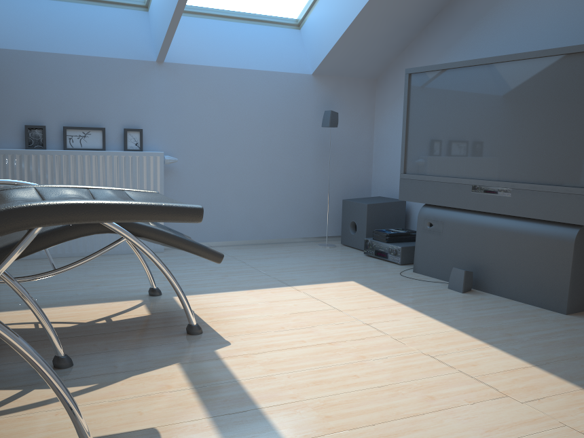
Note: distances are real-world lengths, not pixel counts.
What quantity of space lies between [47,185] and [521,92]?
2.69 metres

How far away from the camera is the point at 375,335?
2843mm

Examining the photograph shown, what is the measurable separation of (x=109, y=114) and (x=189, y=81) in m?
0.70

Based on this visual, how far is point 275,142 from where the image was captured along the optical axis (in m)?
5.28

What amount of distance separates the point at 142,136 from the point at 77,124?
1.62ft

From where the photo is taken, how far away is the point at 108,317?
301 centimetres

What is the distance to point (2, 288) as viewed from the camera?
351 centimetres

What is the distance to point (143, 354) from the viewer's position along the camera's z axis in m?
2.50

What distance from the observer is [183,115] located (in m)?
4.89

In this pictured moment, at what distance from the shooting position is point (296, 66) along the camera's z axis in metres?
5.31

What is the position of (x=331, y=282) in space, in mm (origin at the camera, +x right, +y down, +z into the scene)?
(257, 414, 3904)

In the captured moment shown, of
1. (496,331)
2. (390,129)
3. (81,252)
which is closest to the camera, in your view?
(496,331)

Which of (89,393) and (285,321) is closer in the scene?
(89,393)

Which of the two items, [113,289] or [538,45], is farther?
[538,45]

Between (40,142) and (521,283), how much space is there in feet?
11.3

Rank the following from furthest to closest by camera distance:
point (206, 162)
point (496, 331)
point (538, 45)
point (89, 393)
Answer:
1. point (206, 162)
2. point (538, 45)
3. point (496, 331)
4. point (89, 393)

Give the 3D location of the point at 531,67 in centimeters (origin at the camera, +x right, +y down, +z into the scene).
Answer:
(138, -87, 348)

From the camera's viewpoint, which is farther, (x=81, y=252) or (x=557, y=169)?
(x=81, y=252)

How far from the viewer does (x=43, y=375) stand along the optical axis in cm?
157

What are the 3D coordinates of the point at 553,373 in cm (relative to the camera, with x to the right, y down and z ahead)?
(104, 62, 241)

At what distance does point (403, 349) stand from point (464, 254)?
1.44 m

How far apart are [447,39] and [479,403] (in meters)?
3.41

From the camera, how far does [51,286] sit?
359 cm
